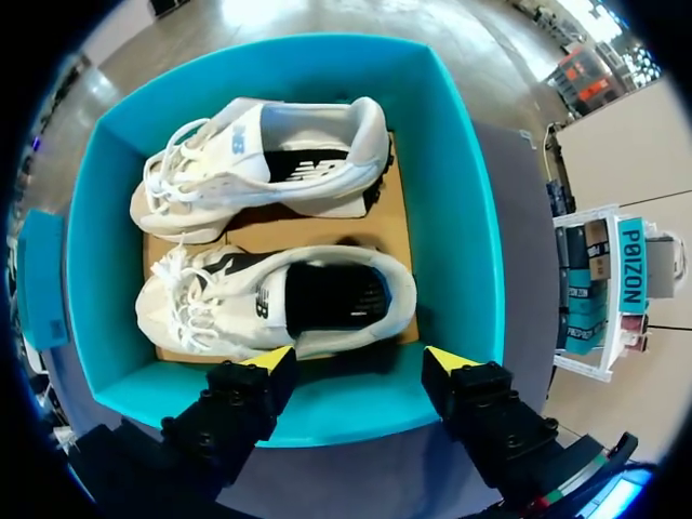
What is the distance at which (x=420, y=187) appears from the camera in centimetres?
21.5

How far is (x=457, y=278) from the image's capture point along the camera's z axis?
167 mm

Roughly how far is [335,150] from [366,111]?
0.267 feet

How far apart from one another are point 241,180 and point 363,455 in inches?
14.10

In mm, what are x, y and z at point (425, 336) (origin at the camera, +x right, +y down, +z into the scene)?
(72, 79, 238)

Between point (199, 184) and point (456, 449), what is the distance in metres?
0.484

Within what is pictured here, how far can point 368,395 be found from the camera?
0.492 ft

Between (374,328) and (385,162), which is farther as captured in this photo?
(385,162)

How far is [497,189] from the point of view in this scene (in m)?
0.291

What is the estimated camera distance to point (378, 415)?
0.122 meters

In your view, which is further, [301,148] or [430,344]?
[430,344]

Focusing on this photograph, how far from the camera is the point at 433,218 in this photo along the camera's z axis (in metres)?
0.197

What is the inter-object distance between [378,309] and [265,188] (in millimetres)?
136

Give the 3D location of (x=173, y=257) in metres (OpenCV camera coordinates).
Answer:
(-0.146, -0.006, 0.133)

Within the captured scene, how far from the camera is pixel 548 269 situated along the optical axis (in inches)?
12.05

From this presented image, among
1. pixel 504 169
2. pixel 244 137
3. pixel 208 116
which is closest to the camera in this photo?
pixel 244 137

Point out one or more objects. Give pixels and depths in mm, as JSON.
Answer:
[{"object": "shoebox", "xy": [466, 215], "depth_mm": 147}]

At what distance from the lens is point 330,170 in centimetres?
20.0
